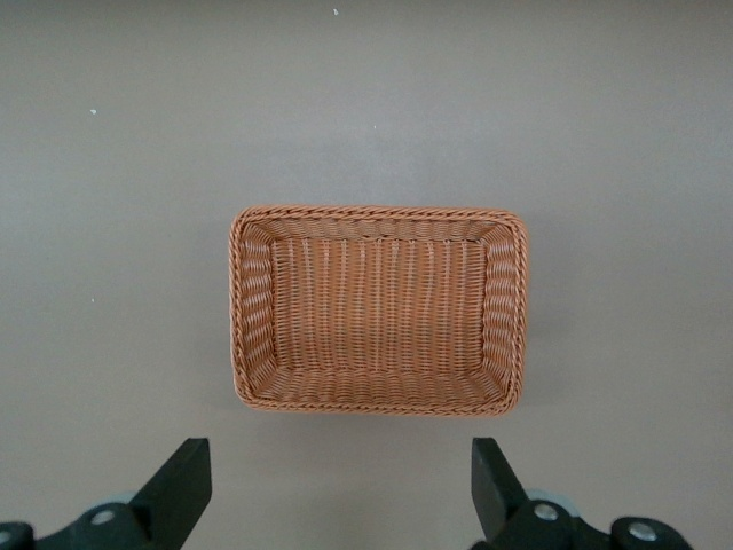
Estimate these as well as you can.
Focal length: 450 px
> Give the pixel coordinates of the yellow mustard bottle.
no yellow mustard bottle in this image
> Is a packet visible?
no
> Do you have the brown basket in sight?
yes
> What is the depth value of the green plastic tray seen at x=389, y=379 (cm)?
not in view
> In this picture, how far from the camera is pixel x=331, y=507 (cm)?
roughly 60.8 centimetres
